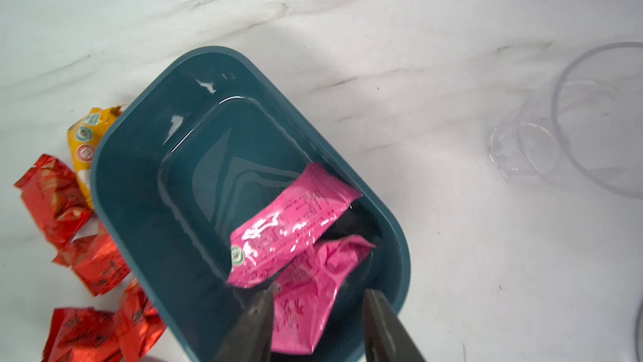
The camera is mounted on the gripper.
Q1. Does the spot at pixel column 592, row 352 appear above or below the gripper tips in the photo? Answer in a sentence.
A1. In the photo, the spot at pixel column 592, row 352 is below the gripper tips.

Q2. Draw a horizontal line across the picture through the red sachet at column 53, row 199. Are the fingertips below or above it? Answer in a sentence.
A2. The fingertips appear below the red sachet at column 53, row 199 in the picture.

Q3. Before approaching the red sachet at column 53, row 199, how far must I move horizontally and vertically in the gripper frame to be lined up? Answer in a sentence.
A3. The alignment correction needed for the red sachet at column 53, row 199 in the tool frame is 25.0 centimeters left and 5.0 centimeters down.

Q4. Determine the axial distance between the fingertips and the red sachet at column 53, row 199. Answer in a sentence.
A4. The axial distance from the jaws to the red sachet at column 53, row 199 is 13.3 centimeters.

